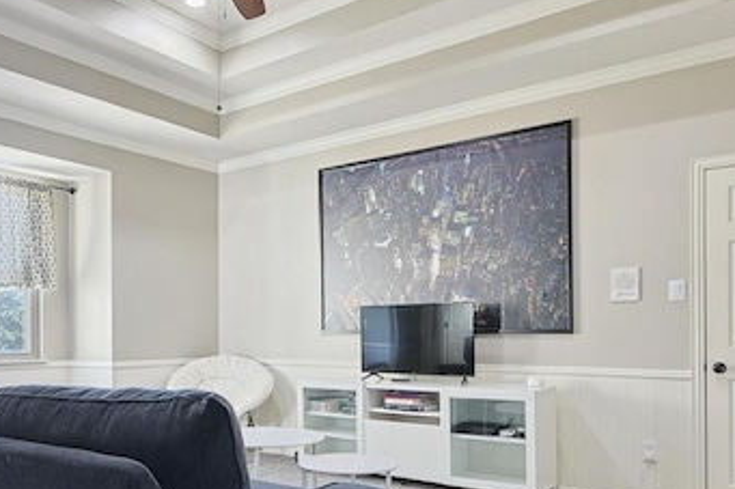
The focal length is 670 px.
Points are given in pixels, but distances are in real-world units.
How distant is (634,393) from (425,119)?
2.28m

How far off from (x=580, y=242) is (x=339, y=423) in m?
2.06

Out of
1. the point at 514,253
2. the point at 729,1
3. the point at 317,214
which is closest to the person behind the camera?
the point at 729,1

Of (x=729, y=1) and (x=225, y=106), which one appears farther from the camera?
(x=225, y=106)

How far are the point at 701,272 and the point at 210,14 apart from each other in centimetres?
335

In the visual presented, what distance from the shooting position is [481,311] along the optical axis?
186 inches

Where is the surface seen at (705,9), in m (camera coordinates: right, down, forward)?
(1.60, -1.12, 3.82)

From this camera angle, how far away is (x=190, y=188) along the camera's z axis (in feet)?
19.5

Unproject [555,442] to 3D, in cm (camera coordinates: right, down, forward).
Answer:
(115, 126, 439)

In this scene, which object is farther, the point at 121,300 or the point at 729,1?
the point at 121,300

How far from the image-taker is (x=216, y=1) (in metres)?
4.35

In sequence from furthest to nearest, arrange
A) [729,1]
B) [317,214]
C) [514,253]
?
[317,214] → [514,253] → [729,1]

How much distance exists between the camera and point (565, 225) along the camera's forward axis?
4.53 m

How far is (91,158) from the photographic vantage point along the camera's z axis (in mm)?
5060

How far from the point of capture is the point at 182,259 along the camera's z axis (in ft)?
19.0

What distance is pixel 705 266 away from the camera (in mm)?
4148

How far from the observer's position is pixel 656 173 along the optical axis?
4346mm

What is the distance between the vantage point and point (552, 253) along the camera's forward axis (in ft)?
14.9

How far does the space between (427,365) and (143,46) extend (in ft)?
9.17

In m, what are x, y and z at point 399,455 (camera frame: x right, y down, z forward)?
(0.21, 1.43, 4.54)

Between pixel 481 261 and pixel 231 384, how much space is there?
2.26 m

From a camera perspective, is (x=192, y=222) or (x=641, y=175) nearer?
(x=641, y=175)

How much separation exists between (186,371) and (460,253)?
245cm
